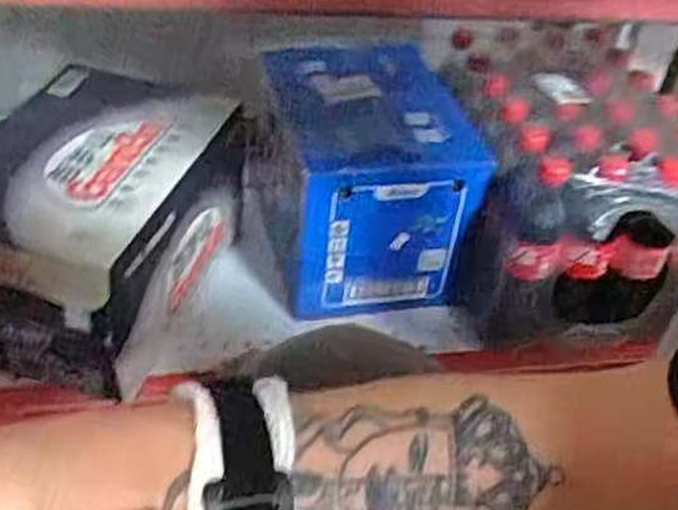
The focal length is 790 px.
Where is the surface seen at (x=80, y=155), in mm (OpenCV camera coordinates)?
(-267, -103, 812)

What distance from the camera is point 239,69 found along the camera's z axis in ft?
3.242

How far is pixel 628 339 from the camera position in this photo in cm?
92.6

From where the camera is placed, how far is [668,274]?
873mm

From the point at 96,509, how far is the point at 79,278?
1.470 ft

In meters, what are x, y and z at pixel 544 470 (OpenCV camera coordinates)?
(0.093, 0.097, 0.353)

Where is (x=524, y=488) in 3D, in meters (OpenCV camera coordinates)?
(0.083, 0.105, 0.352)

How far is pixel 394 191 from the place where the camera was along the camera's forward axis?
2.744 ft

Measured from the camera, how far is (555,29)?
0.922 metres

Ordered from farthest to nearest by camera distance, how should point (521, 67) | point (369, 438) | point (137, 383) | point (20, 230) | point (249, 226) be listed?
point (249, 226) > point (521, 67) > point (137, 383) > point (20, 230) > point (369, 438)

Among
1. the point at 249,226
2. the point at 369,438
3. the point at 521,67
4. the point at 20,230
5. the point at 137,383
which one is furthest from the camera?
the point at 249,226

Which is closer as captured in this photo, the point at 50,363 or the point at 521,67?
the point at 50,363

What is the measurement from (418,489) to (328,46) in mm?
684

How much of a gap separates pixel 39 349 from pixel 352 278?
1.131 ft

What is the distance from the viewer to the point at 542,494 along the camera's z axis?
0.355 metres

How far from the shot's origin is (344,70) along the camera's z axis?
990mm

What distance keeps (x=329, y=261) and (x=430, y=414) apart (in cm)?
53.9

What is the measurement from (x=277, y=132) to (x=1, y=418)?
0.467m

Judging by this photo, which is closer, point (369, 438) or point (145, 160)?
point (369, 438)

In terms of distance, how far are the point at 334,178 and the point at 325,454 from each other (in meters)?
0.508

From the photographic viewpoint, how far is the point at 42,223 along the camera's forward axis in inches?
28.52

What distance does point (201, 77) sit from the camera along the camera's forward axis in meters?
1.045

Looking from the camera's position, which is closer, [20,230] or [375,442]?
[375,442]
